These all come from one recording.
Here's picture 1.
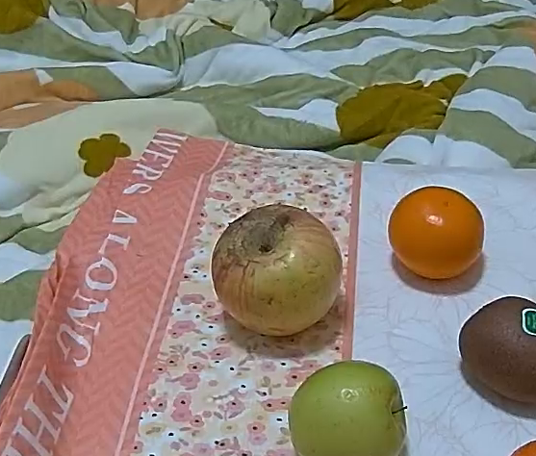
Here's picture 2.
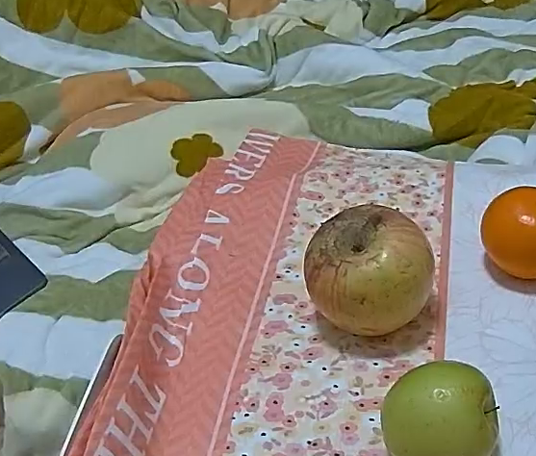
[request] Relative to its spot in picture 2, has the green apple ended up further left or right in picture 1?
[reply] left
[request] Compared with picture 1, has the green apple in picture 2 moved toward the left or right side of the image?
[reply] right
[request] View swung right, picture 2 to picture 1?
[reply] yes
